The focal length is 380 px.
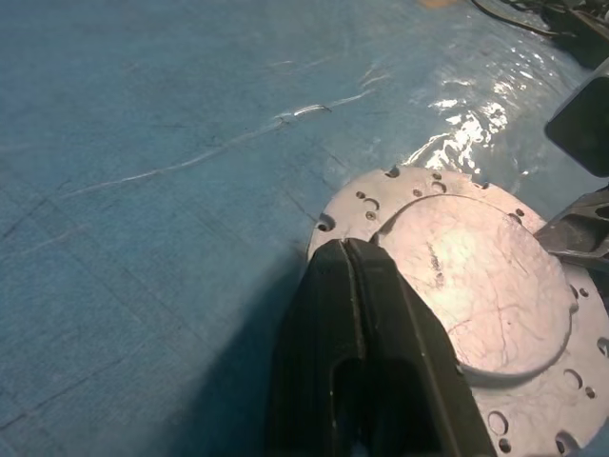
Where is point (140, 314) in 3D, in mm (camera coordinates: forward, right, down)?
(109, -48, 25)

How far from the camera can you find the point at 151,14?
0.213 metres

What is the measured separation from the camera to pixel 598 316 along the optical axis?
0.386ft

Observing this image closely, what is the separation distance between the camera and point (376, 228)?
4.80 inches

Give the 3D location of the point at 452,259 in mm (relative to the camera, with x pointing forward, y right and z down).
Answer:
(115, 45, 9)

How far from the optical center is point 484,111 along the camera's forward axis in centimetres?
31.4

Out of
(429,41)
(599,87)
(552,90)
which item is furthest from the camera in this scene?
(552,90)

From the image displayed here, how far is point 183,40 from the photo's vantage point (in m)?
0.208

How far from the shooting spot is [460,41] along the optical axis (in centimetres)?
41.9

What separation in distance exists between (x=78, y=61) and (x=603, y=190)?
9.02 inches

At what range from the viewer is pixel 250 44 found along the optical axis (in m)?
0.235

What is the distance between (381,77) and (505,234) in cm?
19.1

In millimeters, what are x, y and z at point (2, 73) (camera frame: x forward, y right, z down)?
(146, -119, -62)

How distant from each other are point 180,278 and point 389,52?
0.278 meters

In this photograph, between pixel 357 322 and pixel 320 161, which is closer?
pixel 357 322

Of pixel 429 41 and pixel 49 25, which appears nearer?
pixel 49 25

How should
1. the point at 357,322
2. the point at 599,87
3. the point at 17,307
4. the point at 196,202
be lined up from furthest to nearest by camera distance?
the point at 599,87 → the point at 196,202 → the point at 17,307 → the point at 357,322

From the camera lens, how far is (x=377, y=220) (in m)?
0.124

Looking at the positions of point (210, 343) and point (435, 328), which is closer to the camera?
point (435, 328)

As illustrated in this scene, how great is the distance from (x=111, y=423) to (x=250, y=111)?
149 mm

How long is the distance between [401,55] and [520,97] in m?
0.146

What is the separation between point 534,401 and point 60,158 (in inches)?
6.57

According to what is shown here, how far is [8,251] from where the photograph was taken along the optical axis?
0.348 ft
